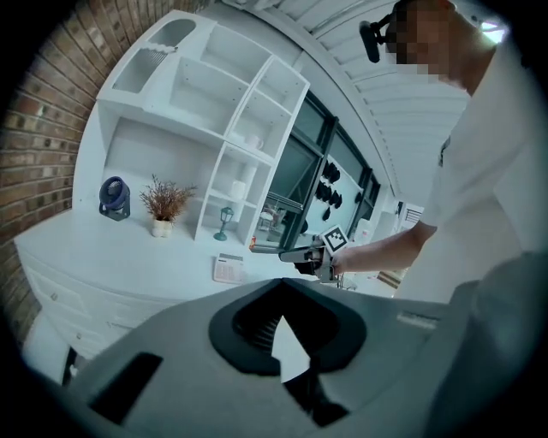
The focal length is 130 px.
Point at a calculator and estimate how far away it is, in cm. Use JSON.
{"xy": [229, 269], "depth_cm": 46.2}
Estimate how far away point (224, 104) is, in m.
0.631
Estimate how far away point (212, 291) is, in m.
0.345
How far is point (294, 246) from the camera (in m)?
1.841
